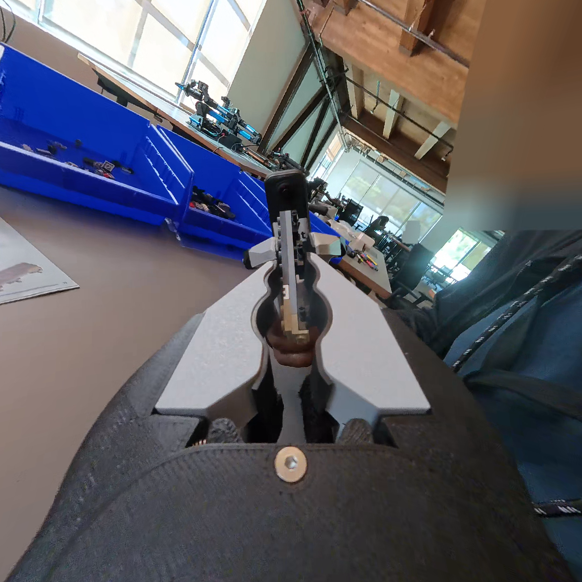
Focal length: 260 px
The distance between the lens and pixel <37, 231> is 27 centimetres.
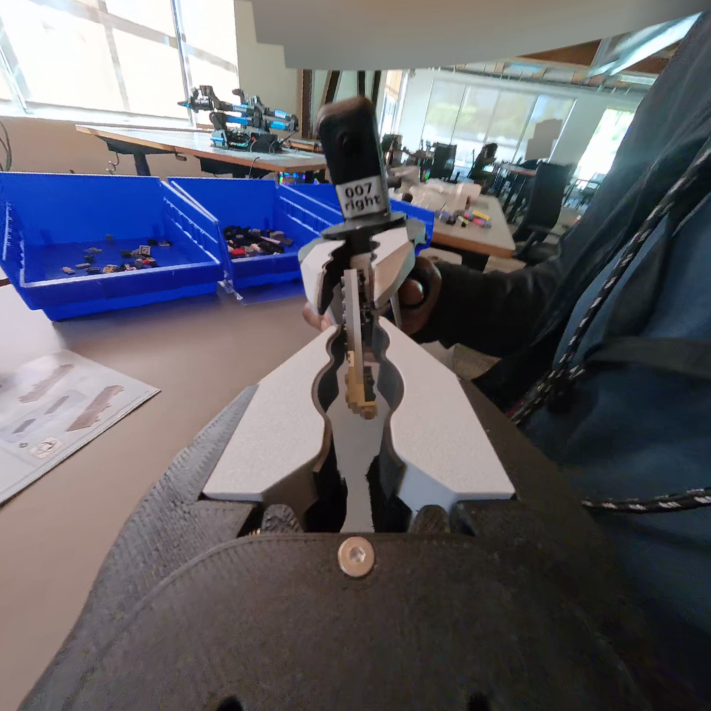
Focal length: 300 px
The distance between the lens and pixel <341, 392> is 32 centimetres.
